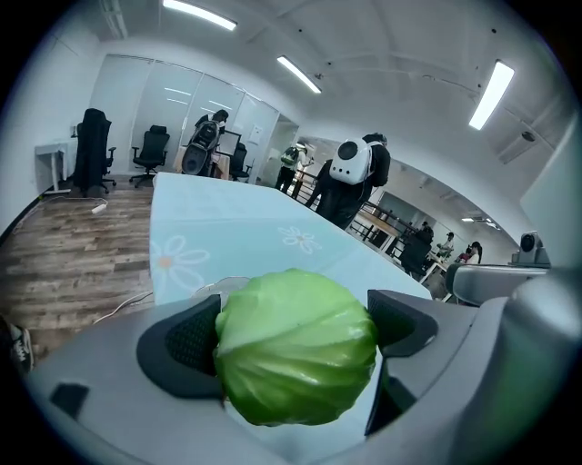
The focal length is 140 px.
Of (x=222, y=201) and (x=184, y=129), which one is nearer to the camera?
(x=222, y=201)

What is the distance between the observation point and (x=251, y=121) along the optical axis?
284.4 centimetres

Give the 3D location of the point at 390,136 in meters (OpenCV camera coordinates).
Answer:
(2.269, -2.154, 2.427)

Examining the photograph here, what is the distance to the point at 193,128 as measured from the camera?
2.10 metres

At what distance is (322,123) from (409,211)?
371.1 cm

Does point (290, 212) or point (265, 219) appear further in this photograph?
point (290, 212)

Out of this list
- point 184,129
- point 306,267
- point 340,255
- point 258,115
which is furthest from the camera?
point 258,115

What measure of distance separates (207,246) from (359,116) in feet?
14.19

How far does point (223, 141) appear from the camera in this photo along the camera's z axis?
79.71 inches

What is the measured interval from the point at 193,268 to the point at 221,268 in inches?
1.99

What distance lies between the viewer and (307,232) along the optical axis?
531 millimetres

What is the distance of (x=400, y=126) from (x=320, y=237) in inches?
147.34

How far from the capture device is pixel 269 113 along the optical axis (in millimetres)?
3013

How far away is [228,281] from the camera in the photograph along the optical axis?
0.657 feet

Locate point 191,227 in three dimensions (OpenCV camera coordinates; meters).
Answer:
(-0.246, -0.004, 0.292)

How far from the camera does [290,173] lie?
3.11 m

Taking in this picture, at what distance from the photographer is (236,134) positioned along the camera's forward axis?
209.8 centimetres
